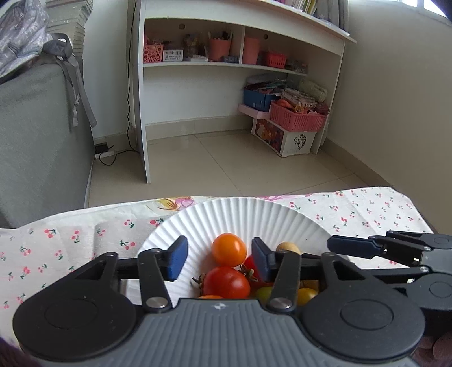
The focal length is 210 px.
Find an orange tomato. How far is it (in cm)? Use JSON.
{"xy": [228, 247], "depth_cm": 18.1}
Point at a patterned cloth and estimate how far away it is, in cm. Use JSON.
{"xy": [46, 238], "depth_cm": 19.5}
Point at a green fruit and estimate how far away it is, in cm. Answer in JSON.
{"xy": [262, 293], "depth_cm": 16.4}
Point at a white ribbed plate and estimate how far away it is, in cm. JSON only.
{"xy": [248, 218], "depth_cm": 22.7}
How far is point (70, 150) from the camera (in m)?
0.511
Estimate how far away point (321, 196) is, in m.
0.320
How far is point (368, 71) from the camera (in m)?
0.734
